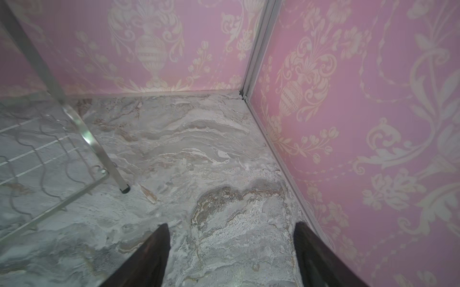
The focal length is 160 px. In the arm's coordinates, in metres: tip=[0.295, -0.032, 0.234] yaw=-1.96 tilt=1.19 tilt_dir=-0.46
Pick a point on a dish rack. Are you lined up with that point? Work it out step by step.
Dish rack: pixel (56, 162)
Where the gripper would land if lowered vertically: (203, 270)
Gap right in the picture: about -0.322 m
Gap up in the picture: about 0.157 m
Picture right, in the arm's axes = (cos(yaw), sin(yaw)) = (cos(-1.96), sin(-1.96)) = (-0.379, -0.925)
Picture up, in the arm's axes = (-sin(yaw), cos(yaw)) = (0.925, -0.379)
Move = gap right * picture right + gap up * picture up = -0.322 * (-0.379, -0.925) + 0.157 * (0.925, -0.379) = (0.267, 0.238) m
Goal = tip + move = (0.295, -0.032) + (0.267, 0.238) = (0.562, 0.206) m
Distance to move = sqrt(0.267^2 + 0.238^2) = 0.358 m
Lined up (within 0.02 m)? 0.358 >= 0.02, so no
